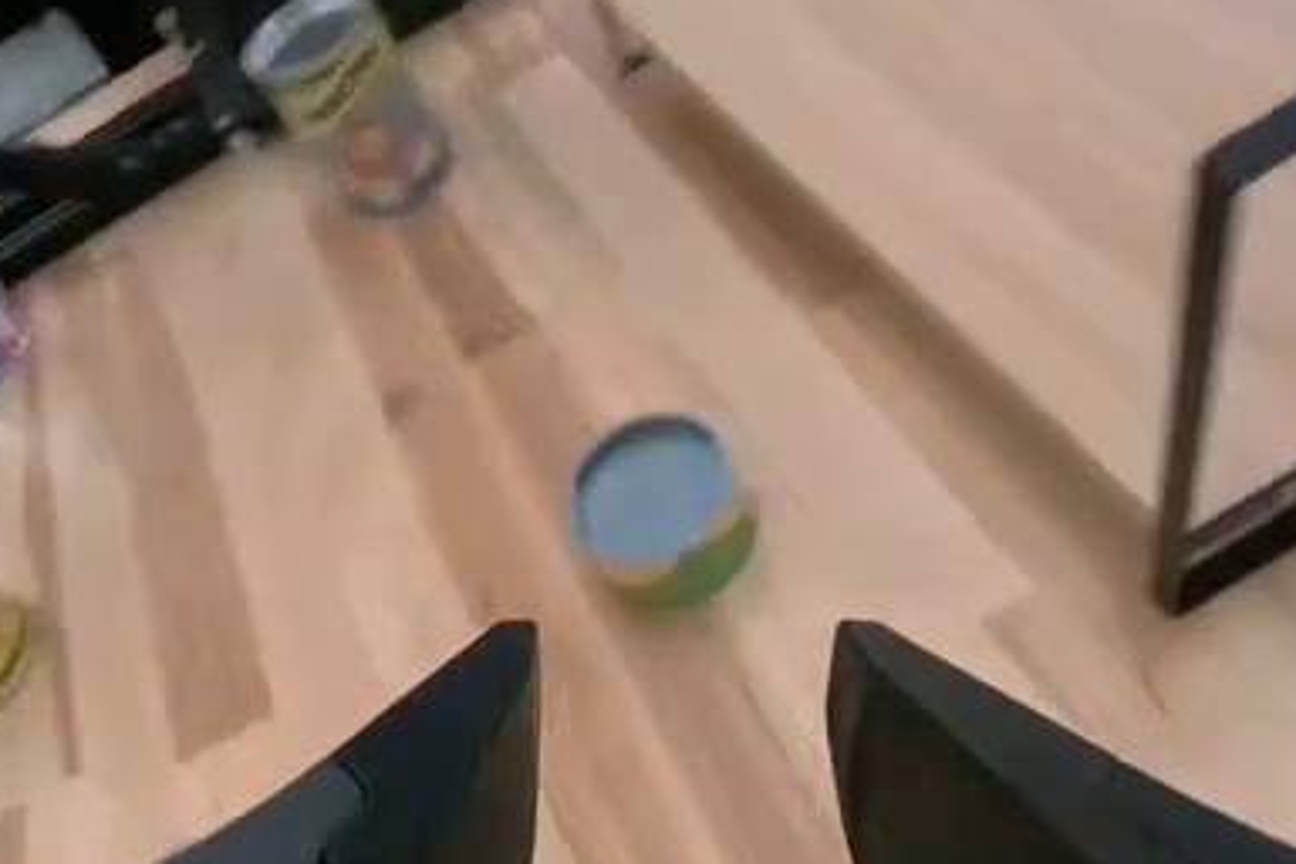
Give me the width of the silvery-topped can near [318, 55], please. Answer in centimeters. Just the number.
6.4
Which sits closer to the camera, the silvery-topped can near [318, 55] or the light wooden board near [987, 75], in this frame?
light wooden board
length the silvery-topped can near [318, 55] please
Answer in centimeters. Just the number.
11.3
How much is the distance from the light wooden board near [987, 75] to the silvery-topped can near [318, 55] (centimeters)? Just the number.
30.7
